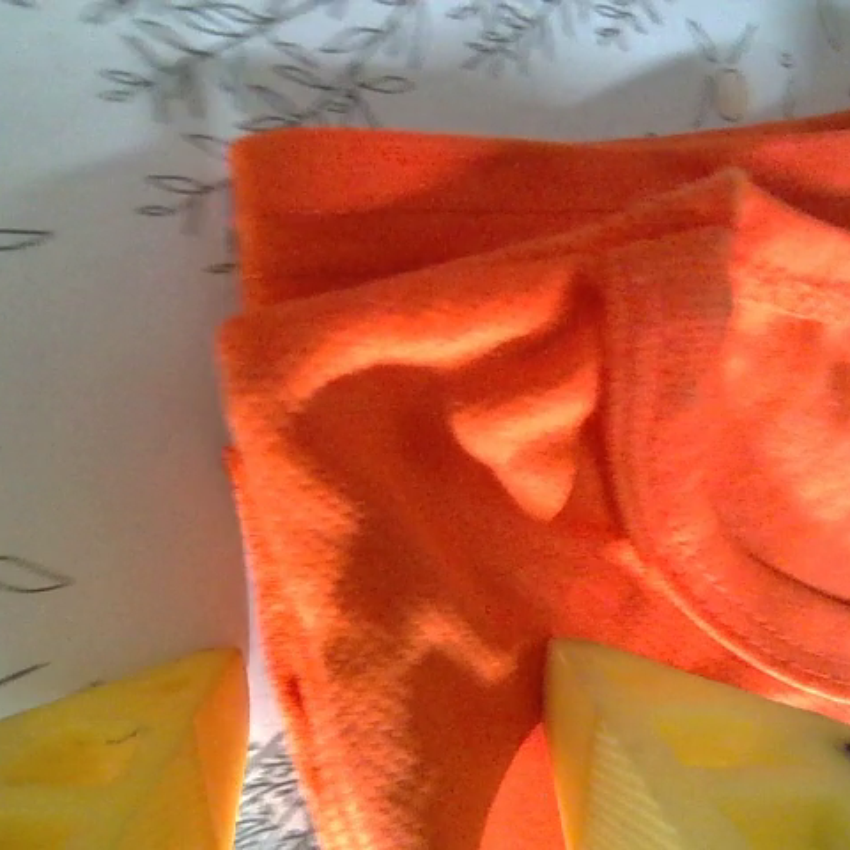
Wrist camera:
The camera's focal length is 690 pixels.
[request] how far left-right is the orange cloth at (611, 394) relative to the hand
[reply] right 3.1 centimetres
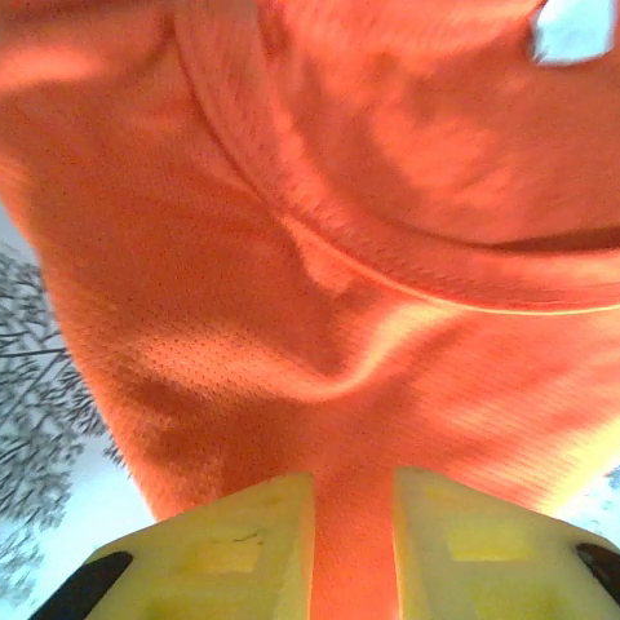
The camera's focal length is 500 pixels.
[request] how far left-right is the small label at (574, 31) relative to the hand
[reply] right 5.7 centimetres
